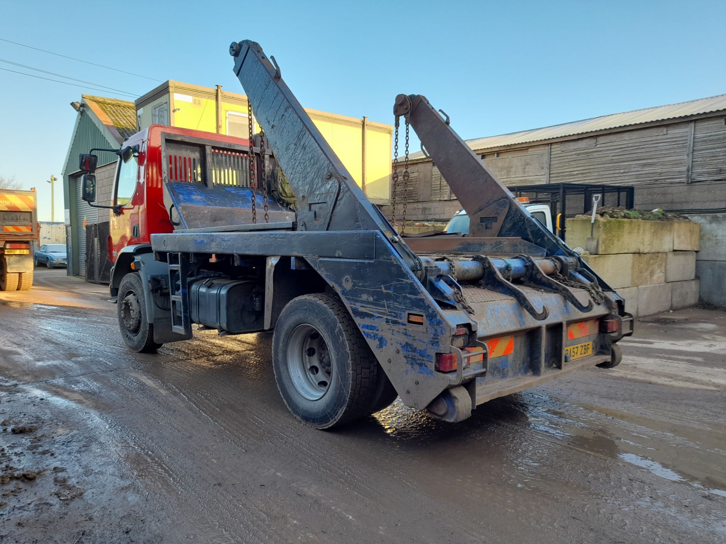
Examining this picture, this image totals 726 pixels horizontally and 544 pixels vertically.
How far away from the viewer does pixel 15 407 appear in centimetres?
465

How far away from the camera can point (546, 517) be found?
282cm

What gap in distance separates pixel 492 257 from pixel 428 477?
2002mm

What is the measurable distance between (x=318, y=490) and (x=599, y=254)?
8.21 m

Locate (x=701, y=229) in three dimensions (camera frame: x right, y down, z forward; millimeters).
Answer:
(8112, -1018, 12148)

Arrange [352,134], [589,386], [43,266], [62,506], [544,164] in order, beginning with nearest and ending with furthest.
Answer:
[62,506], [589,386], [544,164], [352,134], [43,266]

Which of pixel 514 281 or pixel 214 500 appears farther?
pixel 514 281

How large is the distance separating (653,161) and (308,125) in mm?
13089

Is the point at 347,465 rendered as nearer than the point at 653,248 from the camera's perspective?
Yes

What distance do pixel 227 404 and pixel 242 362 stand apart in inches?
65.3

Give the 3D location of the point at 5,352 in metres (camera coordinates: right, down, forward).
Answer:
(-4.86, 1.09, 6.89)

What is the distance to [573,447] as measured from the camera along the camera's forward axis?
3787mm

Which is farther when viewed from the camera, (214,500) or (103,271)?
(103,271)

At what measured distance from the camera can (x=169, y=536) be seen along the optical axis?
8.70 feet

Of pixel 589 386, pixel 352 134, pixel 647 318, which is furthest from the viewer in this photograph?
pixel 352 134

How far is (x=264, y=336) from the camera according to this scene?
8047 millimetres

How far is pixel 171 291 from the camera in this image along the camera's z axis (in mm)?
5852

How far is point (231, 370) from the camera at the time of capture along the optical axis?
6027mm

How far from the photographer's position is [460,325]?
3.14 metres

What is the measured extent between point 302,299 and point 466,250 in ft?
6.40

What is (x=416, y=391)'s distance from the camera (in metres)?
3.21

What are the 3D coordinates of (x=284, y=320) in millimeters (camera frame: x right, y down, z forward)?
(-658, 408, 4234)

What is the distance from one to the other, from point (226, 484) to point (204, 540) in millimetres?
585
